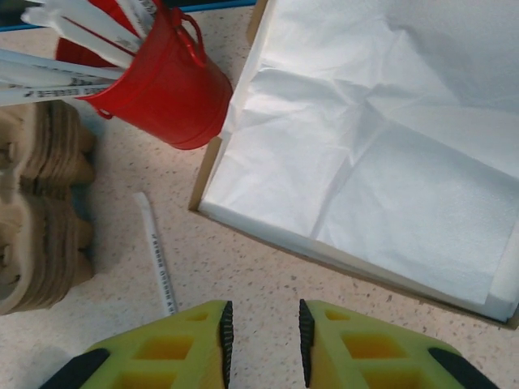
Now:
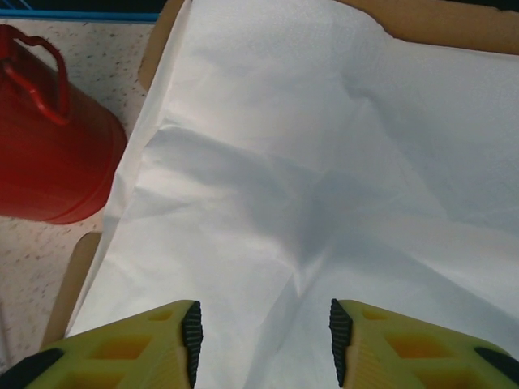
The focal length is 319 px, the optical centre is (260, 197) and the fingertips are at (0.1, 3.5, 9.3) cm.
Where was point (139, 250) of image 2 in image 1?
[246, 147]
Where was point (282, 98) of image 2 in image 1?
[343, 38]
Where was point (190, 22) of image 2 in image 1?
out of view
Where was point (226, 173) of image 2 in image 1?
[305, 93]
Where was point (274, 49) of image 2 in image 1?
[338, 6]
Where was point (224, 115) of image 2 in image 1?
[303, 56]
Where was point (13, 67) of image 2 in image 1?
[181, 31]
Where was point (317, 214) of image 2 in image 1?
[367, 113]
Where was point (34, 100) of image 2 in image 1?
[189, 51]
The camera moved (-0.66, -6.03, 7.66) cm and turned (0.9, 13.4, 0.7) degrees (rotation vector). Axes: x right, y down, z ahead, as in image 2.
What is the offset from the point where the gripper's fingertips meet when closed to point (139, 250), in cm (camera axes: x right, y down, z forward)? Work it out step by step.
Same point in image 1: (246, 147)
Lens distortion: small
Corrected for the turn = (246, 147) rotated by (-0.9, -13.4, -0.7) degrees = (169, 151)
Parallax in y = 151 − 250 = -99 px
Pixels from centre = 151 − 197 = -46 px
Depth = (focal length × move down − pixels from centre × move ahead) ÷ parallax = (319 × (-6.03) − (-46) × 7.66) ÷ (-99) = (-1923.57 − (-352.36)) ÷ (-99) = -1571.21 ÷ (-99) = 15.9 cm
Right of the camera = (x − centre x) × depth ÷ focal length = (139 − 260) × 15.9 ÷ 319 = -6.0 cm
Down from the camera = (y − centre y) × depth ÷ focal length = (250 − 197) × 15.9 ÷ 319 = 2.6 cm
From the fingertips = (right, down, depth) − fingertips = (-6.0, 2.6, 15.9) − (0.1, 3.5, 9.3) = (-6.1, -0.9, 6.6) cm
Between the fingers? no
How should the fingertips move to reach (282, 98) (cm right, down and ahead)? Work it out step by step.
Same point in image 1: (343, 38)
Lens distortion: small
Corrected for the turn = (343, 38) rotated by (-0.9, -13.4, -0.7) degrees = (264, 49)
Parallax in y = 49 − 98 = -49 px
Pixels from centre = 49 − 197 = -148 px
Depth = (focal length × move down − pixels from centre × move ahead) ÷ parallax = (319 × (-6.03) − (-148) × 7.66) ÷ (-49) = (-1923.57 − (-1133.68)) ÷ (-49) = -789.89 ÷ (-49) = 16.1 cm
Right of the camera = (x − centre x) × depth ÷ focal length = (282 − 260) × 16.1 ÷ 319 = 1.1 cm
Down from the camera = (y − centre y) × depth ÷ focal length = (98 − 197) × 16.1 ÷ 319 = -5.0 cm
From the fingertips = (right, down, depth) − fingertips = (1.1, -5.0, 16.1) − (0.1, 3.5, 9.3) = (1.0, -8.5, 6.8) cm
Between the fingers? no
